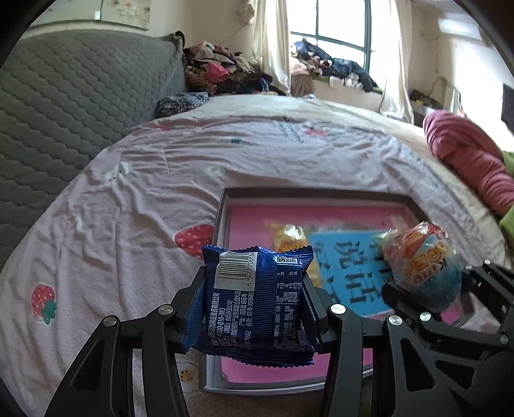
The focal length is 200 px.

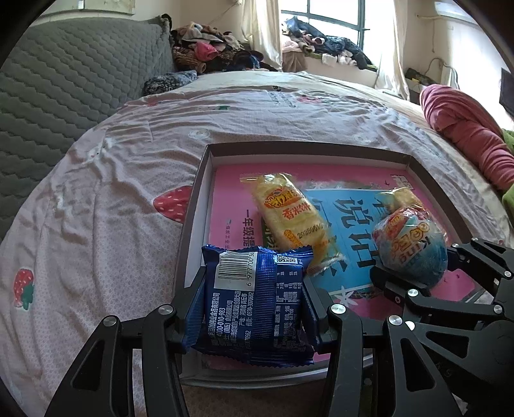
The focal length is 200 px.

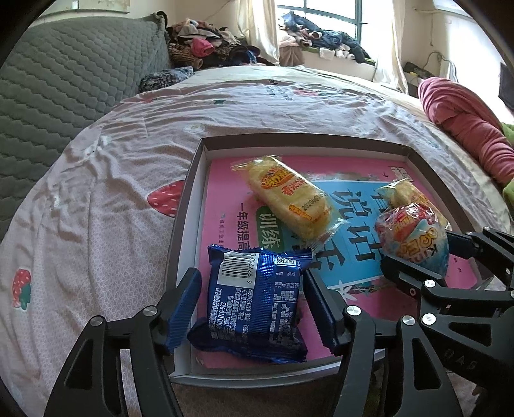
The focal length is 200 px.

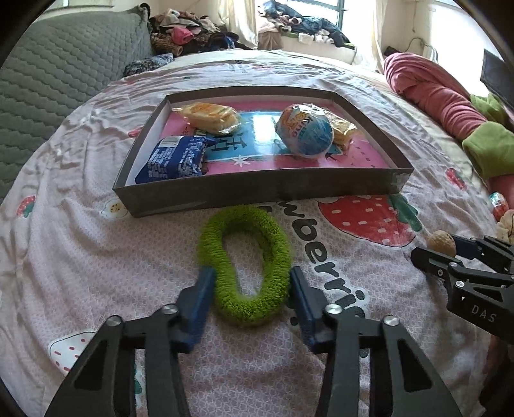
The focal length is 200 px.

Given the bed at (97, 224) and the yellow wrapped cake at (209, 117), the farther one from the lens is the yellow wrapped cake.
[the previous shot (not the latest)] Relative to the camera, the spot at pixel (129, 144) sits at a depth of 0.269 m.
